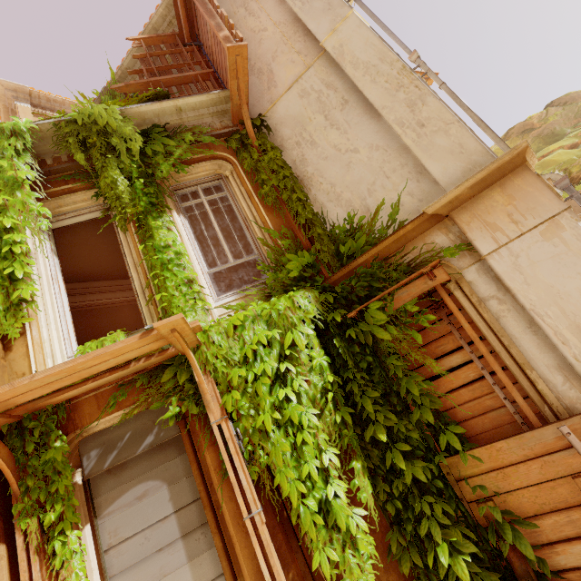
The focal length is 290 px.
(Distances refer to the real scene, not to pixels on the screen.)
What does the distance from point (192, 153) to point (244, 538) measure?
20.8 feet

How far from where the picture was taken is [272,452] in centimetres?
353

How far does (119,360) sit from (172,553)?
2395mm

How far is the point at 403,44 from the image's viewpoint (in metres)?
7.33

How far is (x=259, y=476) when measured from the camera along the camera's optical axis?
12.0 ft

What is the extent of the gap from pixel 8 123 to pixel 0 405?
4572 millimetres

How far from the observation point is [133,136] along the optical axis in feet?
17.3

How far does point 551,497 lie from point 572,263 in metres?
2.62

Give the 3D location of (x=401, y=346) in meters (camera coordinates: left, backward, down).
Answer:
(-1.59, -4.15, 0.80)

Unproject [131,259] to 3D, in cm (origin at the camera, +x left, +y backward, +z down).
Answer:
(268, -489, -53)

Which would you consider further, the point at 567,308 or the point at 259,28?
the point at 259,28

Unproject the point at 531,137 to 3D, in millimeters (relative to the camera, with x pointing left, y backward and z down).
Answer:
(-15064, -18156, -9560)

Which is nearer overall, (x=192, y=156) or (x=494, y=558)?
(x=494, y=558)

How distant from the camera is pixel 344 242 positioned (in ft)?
15.9

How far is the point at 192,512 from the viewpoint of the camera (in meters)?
3.64

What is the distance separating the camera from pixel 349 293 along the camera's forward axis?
4484mm

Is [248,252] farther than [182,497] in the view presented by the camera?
Yes

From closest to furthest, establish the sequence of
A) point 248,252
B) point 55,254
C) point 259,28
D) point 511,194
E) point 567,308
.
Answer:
point 567,308 < point 511,194 < point 55,254 < point 259,28 < point 248,252

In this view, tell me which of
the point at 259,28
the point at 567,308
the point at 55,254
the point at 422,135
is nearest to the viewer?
the point at 567,308

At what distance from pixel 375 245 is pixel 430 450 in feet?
9.43

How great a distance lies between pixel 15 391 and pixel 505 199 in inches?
229

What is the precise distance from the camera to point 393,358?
13.6ft

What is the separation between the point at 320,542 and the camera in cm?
327
